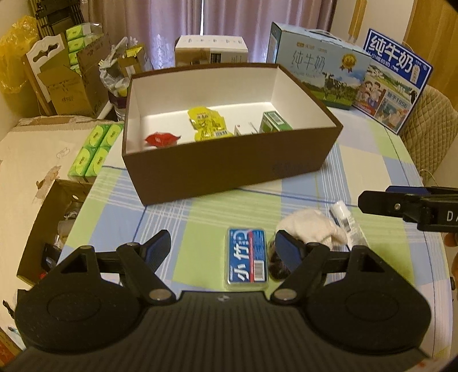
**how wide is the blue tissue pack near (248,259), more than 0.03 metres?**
yes

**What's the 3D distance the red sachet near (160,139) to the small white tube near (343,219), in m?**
Estimated: 0.359 metres.

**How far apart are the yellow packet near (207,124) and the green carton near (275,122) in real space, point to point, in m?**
It comes to 0.139 metres.

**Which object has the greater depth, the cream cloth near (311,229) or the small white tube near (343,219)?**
The small white tube lies farther out.

